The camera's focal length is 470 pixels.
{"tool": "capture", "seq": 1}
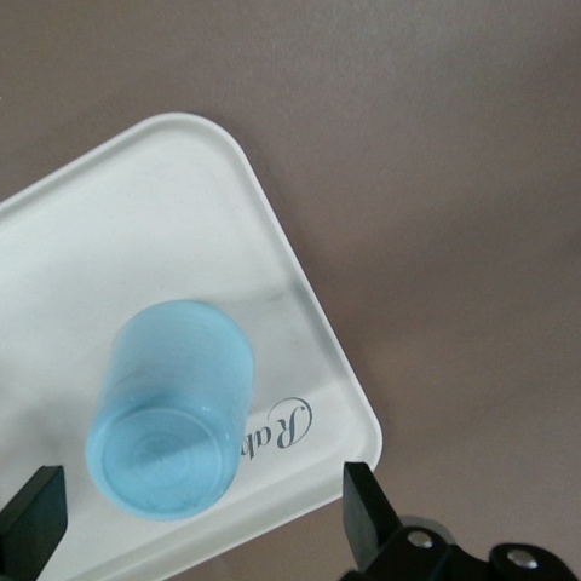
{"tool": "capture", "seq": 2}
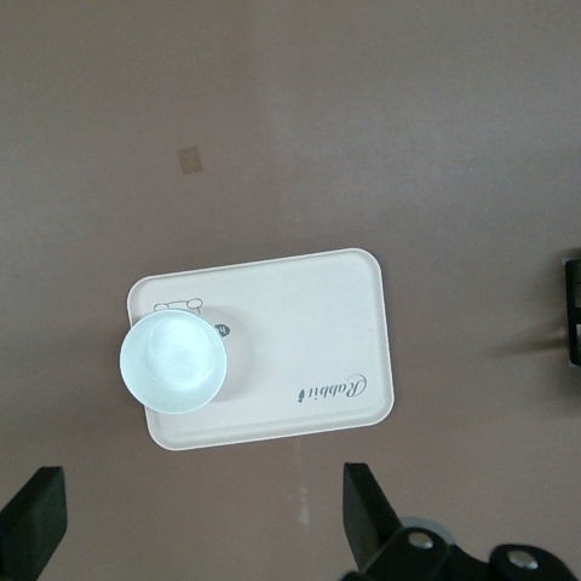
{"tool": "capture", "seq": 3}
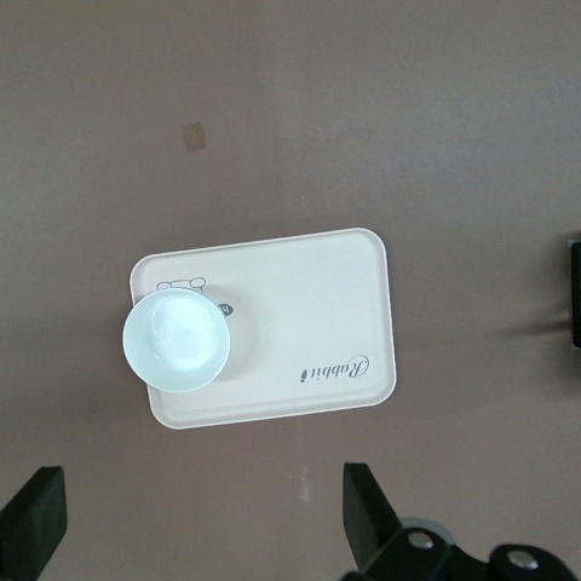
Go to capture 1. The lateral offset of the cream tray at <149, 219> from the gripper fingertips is 3.2 centimetres left.
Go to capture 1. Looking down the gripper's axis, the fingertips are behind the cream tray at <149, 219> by 7.1 centimetres.
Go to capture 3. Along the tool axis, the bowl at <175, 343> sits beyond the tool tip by 39.7 centimetres.
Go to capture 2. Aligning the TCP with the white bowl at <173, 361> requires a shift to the left.
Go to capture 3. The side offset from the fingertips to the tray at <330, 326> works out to 12.5 centimetres right.
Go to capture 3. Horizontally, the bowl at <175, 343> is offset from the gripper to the left.
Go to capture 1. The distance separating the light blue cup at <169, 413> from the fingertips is 2.9 centimetres.
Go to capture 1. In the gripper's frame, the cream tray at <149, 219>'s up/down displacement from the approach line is 9.3 centimetres up.
